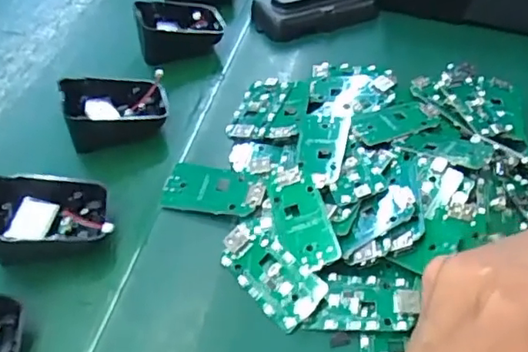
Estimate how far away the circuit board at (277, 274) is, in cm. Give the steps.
Endpoints: (233, 228), (309, 317)
Real span: about 6.5 cm
Apparent span = sqrt((309 - 233)^2 + (317 - 228)^2) = 117 px
Focal length: about 560 px
Distance = focal length * real span / apparent span = 560 * 6.5 / 117 = 31.1 cm
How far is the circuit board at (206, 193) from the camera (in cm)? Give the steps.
Endpoints: (165, 184), (263, 199)
Real span: about 6.1 cm
Apparent span = sqrt((263 - 165)^2 + (199 - 184)^2) = 99 px
Distance = focal length * real span / apparent span = 560 * 6.1 / 99 = 34.5 cm
